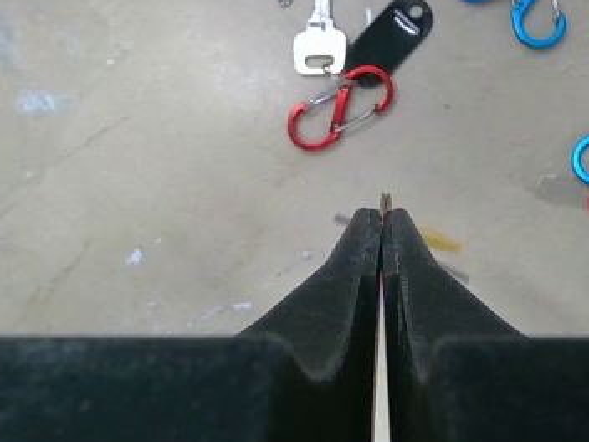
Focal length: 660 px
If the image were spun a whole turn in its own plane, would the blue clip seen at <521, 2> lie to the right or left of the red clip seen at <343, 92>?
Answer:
Right.
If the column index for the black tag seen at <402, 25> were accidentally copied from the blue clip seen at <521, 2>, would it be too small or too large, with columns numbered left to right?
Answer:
Too large.
